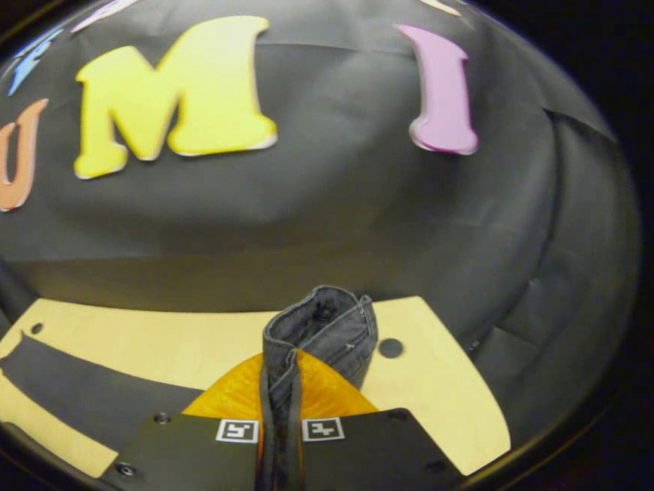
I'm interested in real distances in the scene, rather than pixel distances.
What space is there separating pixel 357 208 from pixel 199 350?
17.58 inches

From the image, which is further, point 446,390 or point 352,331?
point 446,390

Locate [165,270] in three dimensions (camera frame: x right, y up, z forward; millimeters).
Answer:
(-340, -58, 429)

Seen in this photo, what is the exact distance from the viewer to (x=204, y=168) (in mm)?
371

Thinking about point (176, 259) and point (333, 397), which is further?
point (176, 259)

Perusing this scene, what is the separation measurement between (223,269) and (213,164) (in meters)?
0.242

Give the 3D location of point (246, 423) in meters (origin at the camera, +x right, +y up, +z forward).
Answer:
(-0.025, -0.073, 0.061)

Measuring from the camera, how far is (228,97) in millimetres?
310

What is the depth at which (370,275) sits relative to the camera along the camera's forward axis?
0.540 m

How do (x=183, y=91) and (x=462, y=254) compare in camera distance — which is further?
(x=462, y=254)

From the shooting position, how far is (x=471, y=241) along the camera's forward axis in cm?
56.4

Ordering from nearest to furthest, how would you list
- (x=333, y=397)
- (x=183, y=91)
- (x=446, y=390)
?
1. (x=333, y=397)
2. (x=183, y=91)
3. (x=446, y=390)

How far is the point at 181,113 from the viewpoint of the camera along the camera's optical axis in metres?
0.303

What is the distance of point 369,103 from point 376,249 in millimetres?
333

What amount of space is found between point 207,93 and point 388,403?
2.221 ft

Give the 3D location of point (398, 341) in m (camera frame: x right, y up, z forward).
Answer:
(0.169, -0.236, 0.485)

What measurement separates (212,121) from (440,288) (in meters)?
0.682

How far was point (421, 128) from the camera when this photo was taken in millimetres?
412

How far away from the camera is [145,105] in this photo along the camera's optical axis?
0.882ft

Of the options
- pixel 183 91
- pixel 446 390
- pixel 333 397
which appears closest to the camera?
pixel 333 397

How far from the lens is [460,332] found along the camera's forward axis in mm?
696

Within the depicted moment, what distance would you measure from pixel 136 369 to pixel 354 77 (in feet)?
2.428

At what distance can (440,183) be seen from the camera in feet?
1.570
